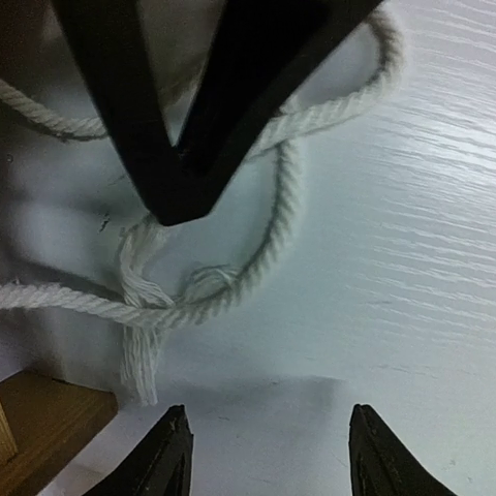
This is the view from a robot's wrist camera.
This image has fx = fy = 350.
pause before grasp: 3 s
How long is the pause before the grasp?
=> The pause before the grasp is 3 s.
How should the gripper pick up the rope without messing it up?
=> Close gently on a single strand and lift slowly so the loop doesn't snag or pull tight.
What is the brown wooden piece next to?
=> The loose, frayed rope end
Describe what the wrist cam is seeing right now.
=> A white twisted rope with a loop and a frayed end lies on a pale, glossy surface. A dark V-shaped part hangs over it at the top, and a brown wooden piece sits in the lower left corner. Two black gripper fingertips show at the bottom edge.
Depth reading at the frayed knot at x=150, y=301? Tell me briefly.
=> Depth: 0.12 m.
